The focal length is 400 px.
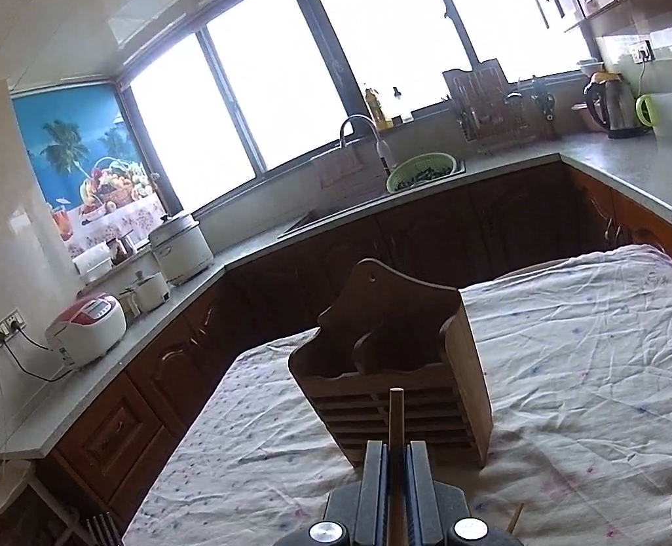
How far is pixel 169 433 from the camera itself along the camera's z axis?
1.206 m

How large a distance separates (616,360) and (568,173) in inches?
41.86

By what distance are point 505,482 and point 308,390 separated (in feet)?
0.626

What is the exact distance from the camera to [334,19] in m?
1.924

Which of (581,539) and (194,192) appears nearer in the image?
(581,539)

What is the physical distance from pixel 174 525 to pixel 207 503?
0.056 m

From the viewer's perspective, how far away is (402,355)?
335 millimetres

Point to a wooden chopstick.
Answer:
(394, 487)

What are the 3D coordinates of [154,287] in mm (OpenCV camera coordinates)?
(-779, 31, 1608)

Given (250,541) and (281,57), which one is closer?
(250,541)

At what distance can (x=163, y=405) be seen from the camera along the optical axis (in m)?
1.233

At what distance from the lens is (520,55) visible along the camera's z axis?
5.604 ft

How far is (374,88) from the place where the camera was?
192.8 cm

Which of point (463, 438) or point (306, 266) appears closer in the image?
point (463, 438)

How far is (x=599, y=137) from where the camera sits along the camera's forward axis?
1255mm

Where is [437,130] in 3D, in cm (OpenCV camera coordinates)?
(45.9, -69.6, 180.9)

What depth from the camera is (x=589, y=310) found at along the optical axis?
435mm

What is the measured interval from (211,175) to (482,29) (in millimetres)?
1781
